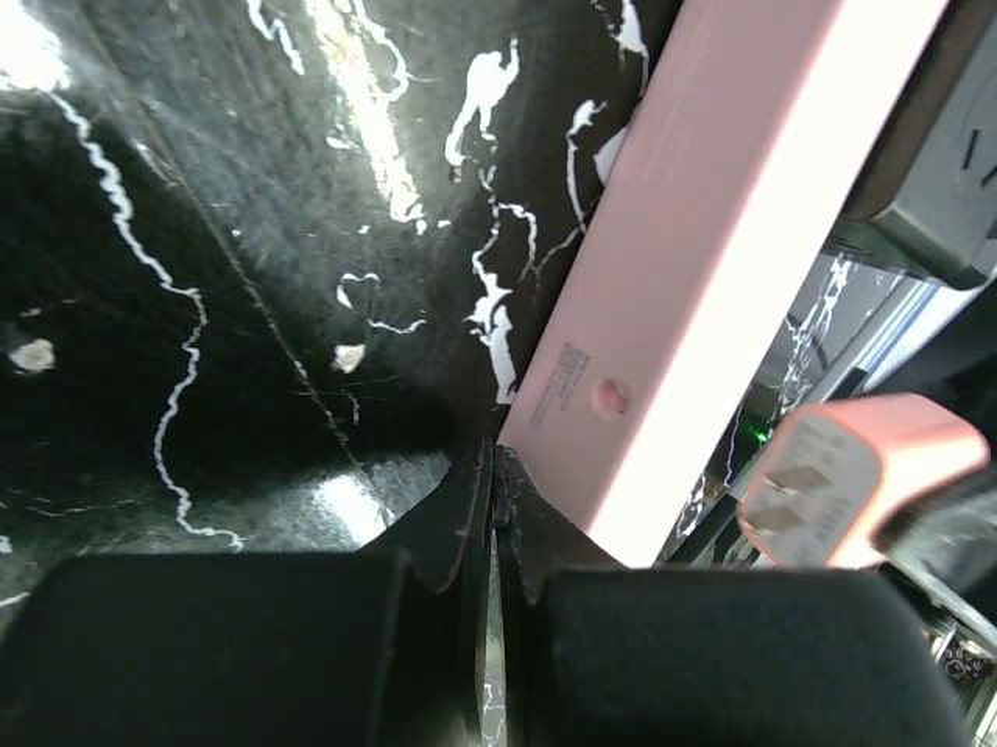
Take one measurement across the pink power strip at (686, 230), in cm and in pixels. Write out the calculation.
Real span ~ 4.7 cm
Opposite edges: (607, 190), (798, 288)
Span in pixels = sqrt((798 - 607)**2 + (288 - 190)**2) = 215 px
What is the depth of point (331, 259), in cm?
10.3
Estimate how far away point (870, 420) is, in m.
0.141
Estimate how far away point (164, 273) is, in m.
0.085
